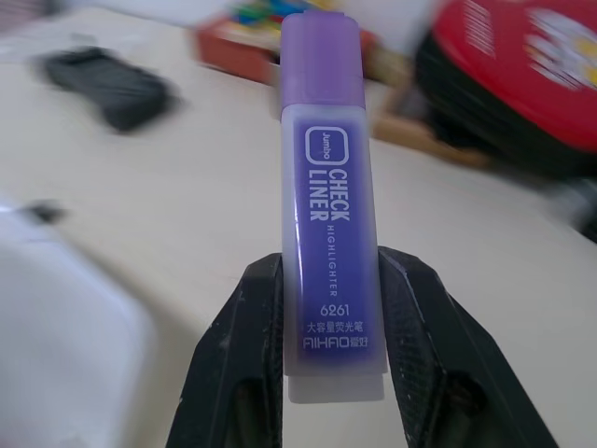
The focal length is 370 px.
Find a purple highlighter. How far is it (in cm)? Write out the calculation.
Pixel: (329, 201)
Edge pixels: (284, 208), (373, 205)
Span in pixels = √((373 − 284)² + (208 − 205)²) = 89 px
Actual span ≈ 2.3 cm
Depth = focal length × actual span / span in pixels = 370 × 2.3 / 89 = 9.6 cm
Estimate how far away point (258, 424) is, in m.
0.061
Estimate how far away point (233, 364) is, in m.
0.061
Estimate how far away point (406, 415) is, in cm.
7.4
